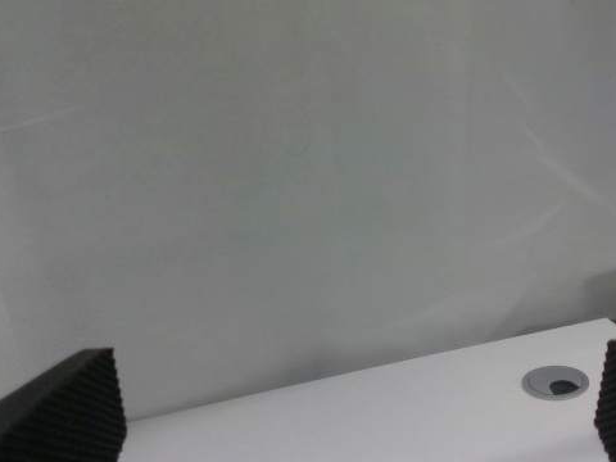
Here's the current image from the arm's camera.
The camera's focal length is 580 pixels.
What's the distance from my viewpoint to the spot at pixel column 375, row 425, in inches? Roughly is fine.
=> Looks like 20 inches.
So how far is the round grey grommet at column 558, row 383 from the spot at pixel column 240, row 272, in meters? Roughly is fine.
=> Estimated: 0.32 meters.
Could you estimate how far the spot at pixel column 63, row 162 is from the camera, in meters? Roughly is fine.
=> That's 0.57 meters.
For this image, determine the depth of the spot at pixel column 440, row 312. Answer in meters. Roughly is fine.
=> Roughly 0.64 meters.
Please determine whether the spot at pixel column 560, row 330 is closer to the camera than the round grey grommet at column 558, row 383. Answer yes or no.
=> No
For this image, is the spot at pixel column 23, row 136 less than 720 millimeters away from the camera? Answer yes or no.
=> Yes
